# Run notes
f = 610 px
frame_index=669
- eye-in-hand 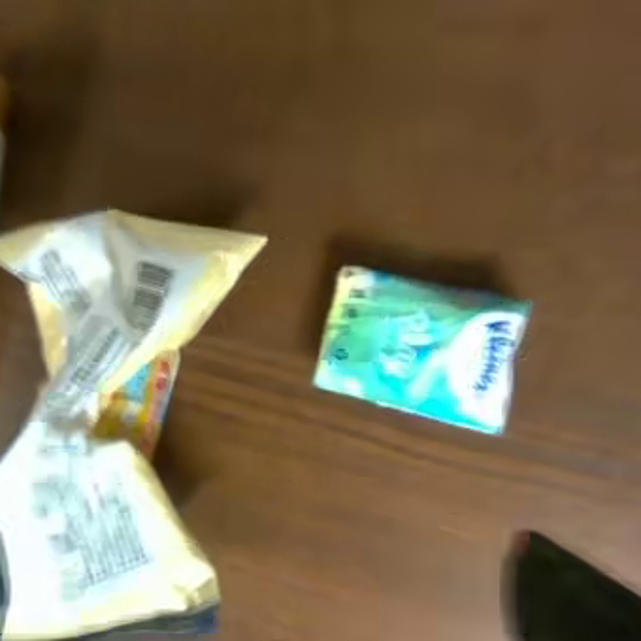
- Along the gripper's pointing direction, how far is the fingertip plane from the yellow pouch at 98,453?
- 115 mm
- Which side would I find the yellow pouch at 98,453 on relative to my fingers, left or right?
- Left
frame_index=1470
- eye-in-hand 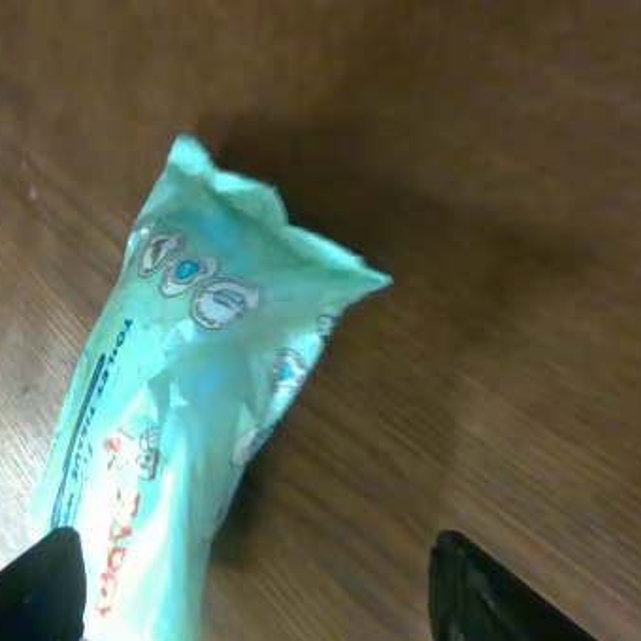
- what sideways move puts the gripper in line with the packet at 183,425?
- Left: 14 mm
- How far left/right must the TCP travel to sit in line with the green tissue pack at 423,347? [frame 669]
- Right: 64 mm
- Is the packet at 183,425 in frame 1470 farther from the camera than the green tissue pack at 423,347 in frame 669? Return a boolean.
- False
